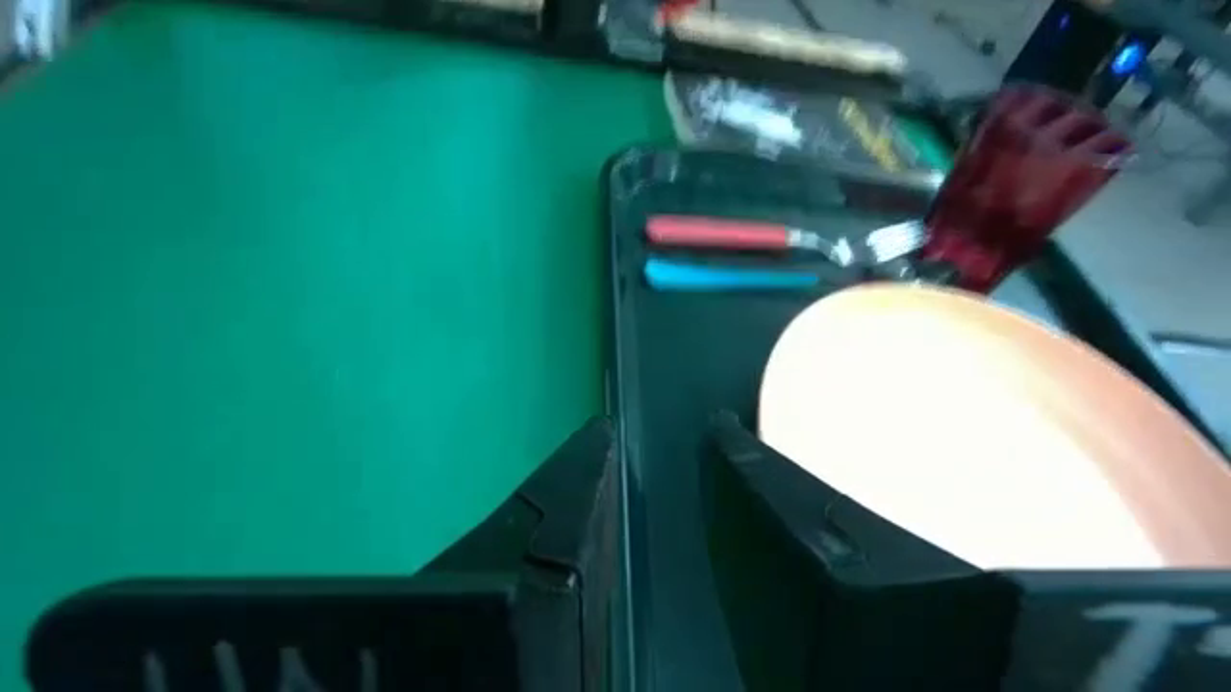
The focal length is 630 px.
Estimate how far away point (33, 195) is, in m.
0.334
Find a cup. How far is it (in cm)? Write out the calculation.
Pixel: (1045, 152)
Opposite edges: (969, 143), (1055, 227)
Size in the image = √((1055 − 969)² + (227 − 143)²) = 120 px
True size ≈ 7.3 cm
Distance = focal length × true size ÷ size in the image = 630 × 7.3 ÷ 120 = 38.3 cm
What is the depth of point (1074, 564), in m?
0.296
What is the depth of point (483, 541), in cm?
6.4
